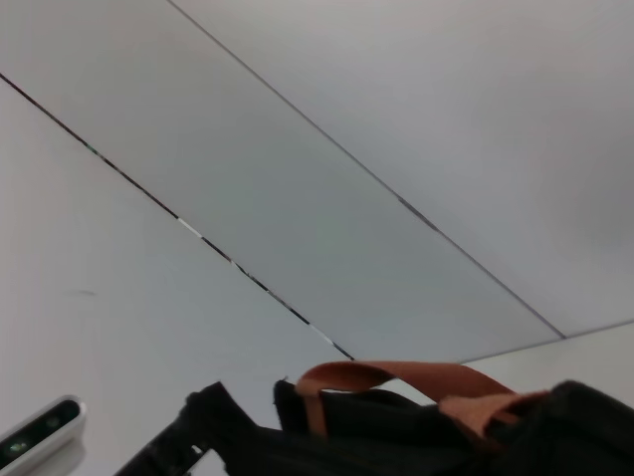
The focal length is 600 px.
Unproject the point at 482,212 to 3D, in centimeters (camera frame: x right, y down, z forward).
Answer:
(14.9, -2.3, 54.4)

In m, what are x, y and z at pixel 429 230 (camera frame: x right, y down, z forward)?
(0.113, -0.008, 0.605)

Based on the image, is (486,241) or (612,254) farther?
(486,241)

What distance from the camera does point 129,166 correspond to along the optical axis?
0.880m

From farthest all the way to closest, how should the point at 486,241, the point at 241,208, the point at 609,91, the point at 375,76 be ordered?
the point at 241,208 > the point at 486,241 > the point at 375,76 > the point at 609,91

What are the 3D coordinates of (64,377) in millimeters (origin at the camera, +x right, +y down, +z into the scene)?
(-329, 182, 796)

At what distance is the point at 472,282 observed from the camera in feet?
2.063

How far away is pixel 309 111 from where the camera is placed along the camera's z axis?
57.2 cm

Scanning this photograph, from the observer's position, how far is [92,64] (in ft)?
2.397

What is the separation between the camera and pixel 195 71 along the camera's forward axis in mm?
626

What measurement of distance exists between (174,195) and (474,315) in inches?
17.77

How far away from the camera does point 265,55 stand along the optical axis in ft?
1.804

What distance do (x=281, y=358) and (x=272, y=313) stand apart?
2.77 inches

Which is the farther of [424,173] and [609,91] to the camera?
[424,173]

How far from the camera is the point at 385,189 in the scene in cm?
59.4

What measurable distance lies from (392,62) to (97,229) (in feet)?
1.826

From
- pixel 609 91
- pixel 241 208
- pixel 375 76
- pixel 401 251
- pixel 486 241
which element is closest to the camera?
pixel 609 91

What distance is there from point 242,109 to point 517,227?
0.980 feet

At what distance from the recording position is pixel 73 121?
2.863 ft

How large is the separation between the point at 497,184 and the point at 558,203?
0.051 m

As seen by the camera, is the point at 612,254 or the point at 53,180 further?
the point at 53,180

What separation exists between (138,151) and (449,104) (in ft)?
1.631

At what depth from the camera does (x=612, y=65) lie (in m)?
0.384
